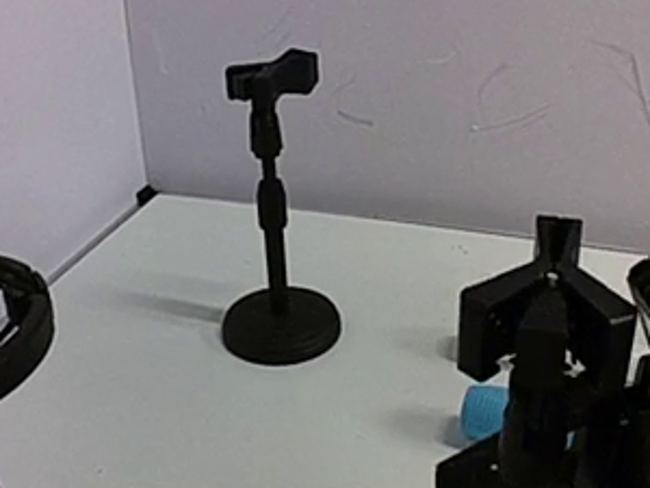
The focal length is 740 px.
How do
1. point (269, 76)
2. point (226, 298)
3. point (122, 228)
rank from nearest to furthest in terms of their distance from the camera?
1. point (269, 76)
2. point (226, 298)
3. point (122, 228)

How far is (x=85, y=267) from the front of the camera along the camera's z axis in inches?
31.93

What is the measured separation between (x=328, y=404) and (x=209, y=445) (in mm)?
104

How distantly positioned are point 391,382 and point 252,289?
0.204m

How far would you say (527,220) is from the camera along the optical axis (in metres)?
0.869

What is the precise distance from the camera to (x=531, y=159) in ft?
2.744

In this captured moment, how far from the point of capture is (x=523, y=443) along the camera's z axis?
23.1 cm

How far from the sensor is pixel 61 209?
33.06 inches

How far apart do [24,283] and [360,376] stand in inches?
18.02

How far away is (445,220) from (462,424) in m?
0.411

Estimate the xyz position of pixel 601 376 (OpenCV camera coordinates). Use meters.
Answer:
(0.090, 0.042, 0.225)

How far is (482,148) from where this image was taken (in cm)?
85.0

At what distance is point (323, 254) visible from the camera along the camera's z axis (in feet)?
2.669

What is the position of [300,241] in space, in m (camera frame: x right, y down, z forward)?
(-0.028, -0.002, 0.842)

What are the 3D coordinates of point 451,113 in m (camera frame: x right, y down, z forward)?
(0.148, -0.152, 0.845)

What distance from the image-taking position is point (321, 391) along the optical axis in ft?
1.985

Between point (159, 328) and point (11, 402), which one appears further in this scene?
point (159, 328)

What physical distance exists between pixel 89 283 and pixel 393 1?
1.517 feet

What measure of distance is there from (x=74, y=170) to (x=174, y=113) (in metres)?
0.168

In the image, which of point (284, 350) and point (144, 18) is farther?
point (144, 18)

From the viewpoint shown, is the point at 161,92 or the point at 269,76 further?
the point at 161,92

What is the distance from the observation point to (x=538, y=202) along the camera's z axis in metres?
0.857

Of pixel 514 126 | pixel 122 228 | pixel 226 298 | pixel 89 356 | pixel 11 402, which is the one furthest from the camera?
pixel 122 228
